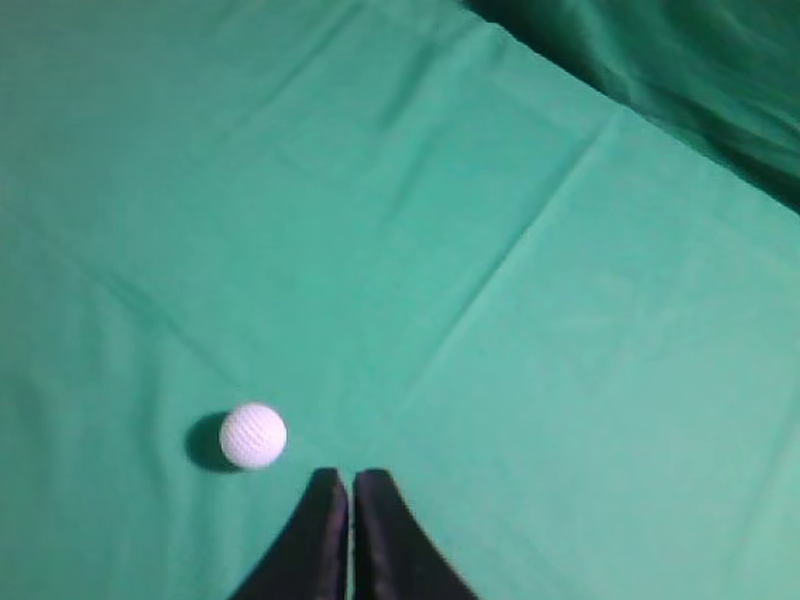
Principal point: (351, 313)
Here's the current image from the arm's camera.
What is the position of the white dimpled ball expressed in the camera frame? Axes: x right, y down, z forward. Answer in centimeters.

-6.0, 7.1, 42.0

